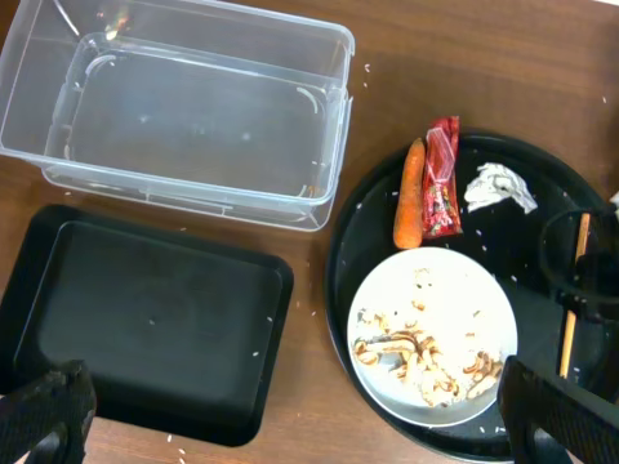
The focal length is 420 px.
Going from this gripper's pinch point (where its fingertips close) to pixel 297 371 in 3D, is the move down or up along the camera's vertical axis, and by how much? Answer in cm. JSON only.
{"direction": "down", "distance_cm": 11.4}

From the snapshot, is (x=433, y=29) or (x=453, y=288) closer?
(x=453, y=288)

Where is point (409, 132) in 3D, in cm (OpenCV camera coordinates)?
(12.2, -12.2, 51.5)

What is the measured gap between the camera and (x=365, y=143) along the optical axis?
506mm

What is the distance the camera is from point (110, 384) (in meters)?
0.421

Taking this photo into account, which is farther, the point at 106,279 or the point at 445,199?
the point at 445,199

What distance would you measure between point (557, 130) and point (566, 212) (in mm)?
109

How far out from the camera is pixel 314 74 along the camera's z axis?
499 mm

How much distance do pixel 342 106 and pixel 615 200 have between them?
28.3 centimetres

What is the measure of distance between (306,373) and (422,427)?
0.434ft

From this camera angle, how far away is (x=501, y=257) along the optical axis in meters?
0.491

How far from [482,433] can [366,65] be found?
44.8 centimetres

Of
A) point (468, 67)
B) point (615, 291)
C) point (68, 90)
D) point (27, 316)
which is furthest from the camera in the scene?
point (468, 67)

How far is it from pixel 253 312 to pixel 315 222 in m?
0.120

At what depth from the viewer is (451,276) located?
18.44 inches

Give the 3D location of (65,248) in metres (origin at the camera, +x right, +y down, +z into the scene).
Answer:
(-0.263, 0.017, 0.442)

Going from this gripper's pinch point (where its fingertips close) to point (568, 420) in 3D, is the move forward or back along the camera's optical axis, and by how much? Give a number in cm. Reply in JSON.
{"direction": "back", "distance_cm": 2.2}

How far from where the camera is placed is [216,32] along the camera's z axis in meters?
0.456

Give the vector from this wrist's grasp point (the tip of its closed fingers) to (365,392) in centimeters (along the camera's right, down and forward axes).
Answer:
(6.0, 13.0, 33.2)

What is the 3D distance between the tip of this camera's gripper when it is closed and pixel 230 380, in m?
0.369

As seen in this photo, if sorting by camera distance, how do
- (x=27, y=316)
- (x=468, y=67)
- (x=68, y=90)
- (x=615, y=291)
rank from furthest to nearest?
(x=468, y=67)
(x=68, y=90)
(x=27, y=316)
(x=615, y=291)

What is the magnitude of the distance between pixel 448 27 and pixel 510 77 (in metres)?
0.104

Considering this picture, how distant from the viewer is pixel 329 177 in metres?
0.391

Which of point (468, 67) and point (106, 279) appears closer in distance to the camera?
point (106, 279)

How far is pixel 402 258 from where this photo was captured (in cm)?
46.0

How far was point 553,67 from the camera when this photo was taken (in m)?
0.555

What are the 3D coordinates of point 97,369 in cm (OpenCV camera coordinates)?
(-21.8, 14.1, 42.3)
